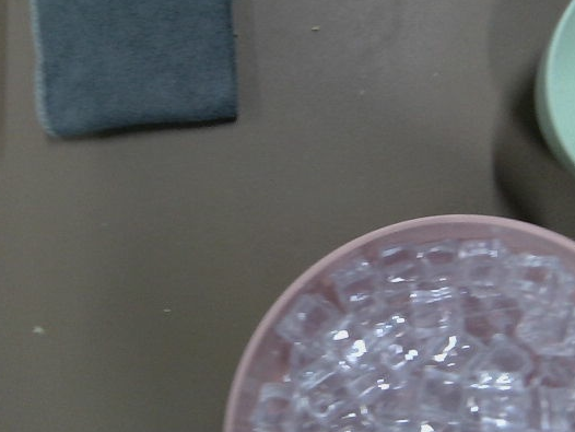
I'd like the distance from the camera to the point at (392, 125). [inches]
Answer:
12 inches
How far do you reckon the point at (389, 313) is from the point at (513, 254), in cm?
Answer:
7 centimetres
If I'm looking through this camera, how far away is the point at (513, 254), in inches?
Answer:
10 inches
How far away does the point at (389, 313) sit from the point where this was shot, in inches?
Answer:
10 inches
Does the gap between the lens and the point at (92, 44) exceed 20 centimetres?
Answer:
yes
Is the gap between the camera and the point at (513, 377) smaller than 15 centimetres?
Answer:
no
